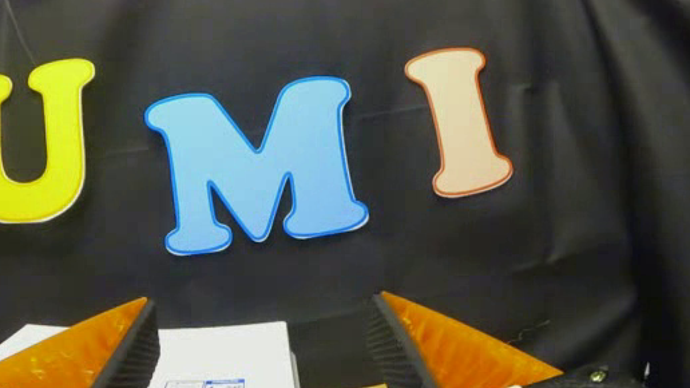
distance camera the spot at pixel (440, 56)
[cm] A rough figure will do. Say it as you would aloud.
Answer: seventy-three centimetres
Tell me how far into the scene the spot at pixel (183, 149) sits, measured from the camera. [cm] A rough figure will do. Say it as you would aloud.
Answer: sixty-five centimetres
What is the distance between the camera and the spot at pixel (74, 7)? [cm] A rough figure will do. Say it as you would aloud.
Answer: fifty-five centimetres
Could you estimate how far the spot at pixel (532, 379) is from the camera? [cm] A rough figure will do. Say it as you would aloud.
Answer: ten centimetres
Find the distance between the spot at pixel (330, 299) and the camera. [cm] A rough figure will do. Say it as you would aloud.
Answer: seventy-three centimetres
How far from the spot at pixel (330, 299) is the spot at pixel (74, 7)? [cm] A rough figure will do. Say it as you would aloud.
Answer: seventy-four centimetres
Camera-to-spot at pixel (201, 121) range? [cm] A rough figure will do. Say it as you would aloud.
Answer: sixty-five centimetres
